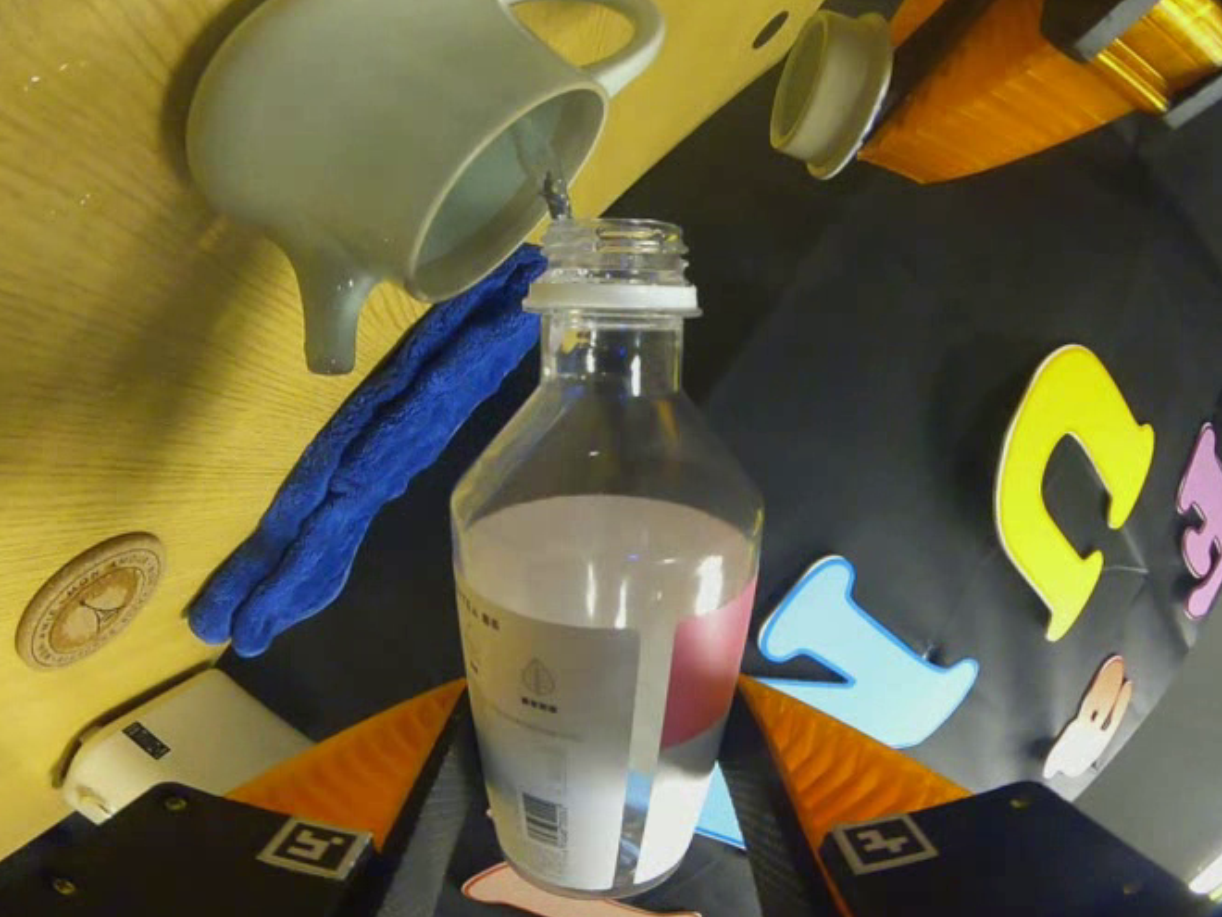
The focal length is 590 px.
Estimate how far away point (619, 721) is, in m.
0.086
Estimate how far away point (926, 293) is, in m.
0.481
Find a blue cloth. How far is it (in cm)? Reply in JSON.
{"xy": [282, 577], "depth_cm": 31.0}
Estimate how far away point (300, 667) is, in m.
0.447
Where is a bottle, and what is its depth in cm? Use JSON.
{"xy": [602, 502], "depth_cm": 8.7}
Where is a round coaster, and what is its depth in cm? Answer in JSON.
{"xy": [117, 571], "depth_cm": 18.6}
